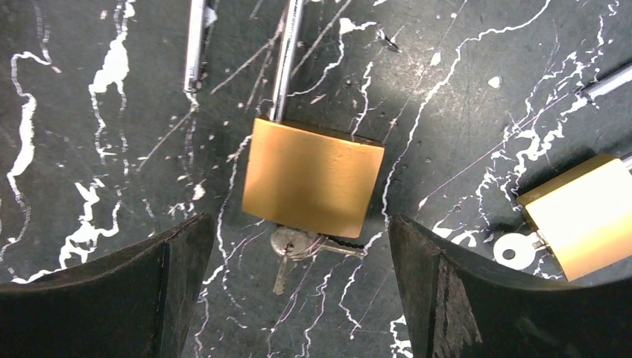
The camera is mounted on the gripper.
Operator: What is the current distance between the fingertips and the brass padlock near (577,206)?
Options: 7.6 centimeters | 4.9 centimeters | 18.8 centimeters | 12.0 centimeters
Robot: 12.0 centimeters
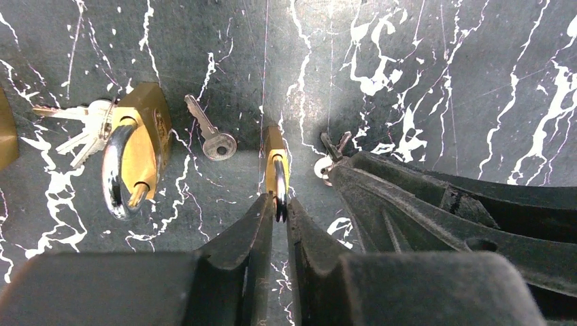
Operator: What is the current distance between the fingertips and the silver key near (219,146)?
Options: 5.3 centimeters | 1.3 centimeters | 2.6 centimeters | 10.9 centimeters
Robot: 5.3 centimeters
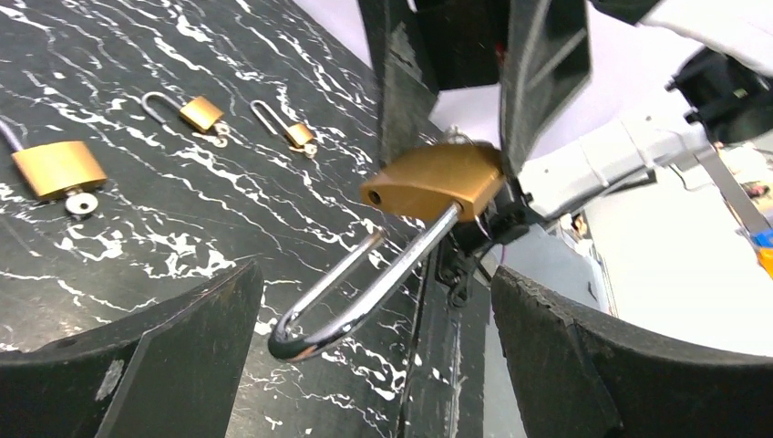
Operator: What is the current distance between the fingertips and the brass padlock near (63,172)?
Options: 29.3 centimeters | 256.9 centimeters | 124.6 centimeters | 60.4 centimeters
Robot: 29.3 centimeters
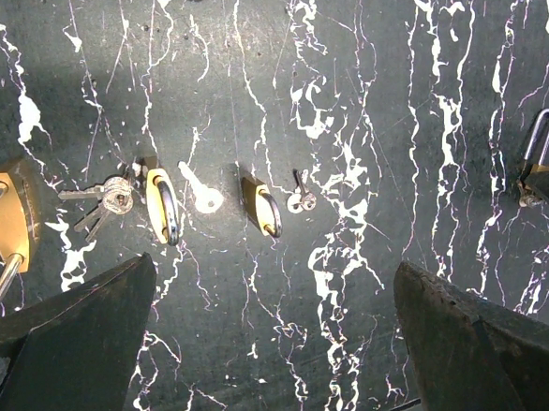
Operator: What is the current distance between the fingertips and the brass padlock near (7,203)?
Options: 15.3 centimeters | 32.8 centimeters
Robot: 15.3 centimeters
